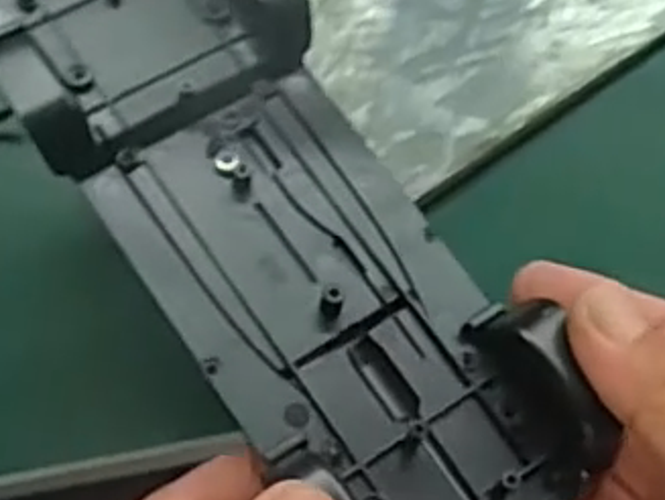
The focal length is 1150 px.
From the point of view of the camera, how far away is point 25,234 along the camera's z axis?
0.379 metres

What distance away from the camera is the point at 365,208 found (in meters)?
0.289

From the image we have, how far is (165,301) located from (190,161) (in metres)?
0.039

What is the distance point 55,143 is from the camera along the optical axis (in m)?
0.275

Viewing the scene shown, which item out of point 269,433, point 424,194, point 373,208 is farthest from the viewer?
point 424,194

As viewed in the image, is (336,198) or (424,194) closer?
(336,198)

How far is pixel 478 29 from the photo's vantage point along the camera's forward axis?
1.211 ft

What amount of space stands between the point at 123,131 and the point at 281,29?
0.048 meters

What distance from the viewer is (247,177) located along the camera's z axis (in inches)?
11.37

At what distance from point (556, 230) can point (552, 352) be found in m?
0.107

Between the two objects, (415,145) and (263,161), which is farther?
(415,145)

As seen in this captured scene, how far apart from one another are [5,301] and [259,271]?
13.6 cm

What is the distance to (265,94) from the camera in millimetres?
298

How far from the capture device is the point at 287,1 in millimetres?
293

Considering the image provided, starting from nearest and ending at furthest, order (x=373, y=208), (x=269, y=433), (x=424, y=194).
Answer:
(x=269, y=433) → (x=373, y=208) → (x=424, y=194)

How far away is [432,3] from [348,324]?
0.141 m

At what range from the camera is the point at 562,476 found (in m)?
0.265

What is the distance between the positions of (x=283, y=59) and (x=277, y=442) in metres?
0.101

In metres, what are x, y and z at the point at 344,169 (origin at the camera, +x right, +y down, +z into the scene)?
(0.003, -0.020, 0.292)

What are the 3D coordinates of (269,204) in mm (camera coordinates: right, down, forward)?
(-16, -11, 287)

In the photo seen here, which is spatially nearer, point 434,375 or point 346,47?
point 434,375

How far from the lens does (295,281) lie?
0.912ft

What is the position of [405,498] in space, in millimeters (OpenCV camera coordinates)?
(17, 57, 266)
